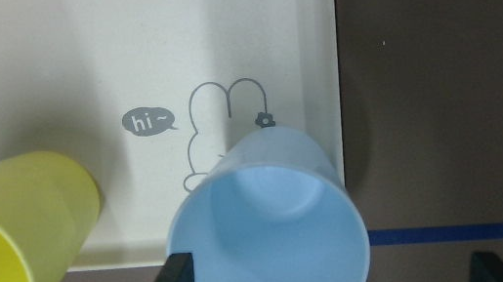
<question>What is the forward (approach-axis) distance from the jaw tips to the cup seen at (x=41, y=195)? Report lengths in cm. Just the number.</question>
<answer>4.1</answer>
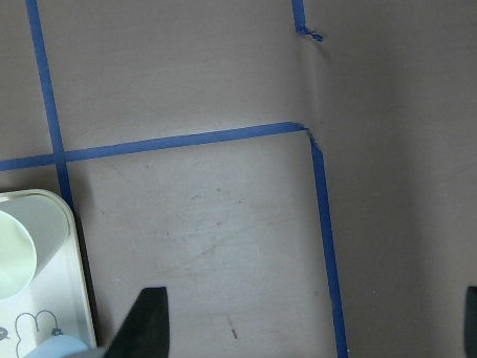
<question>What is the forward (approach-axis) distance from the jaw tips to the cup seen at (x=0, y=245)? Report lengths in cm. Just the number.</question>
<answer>29.2</answer>
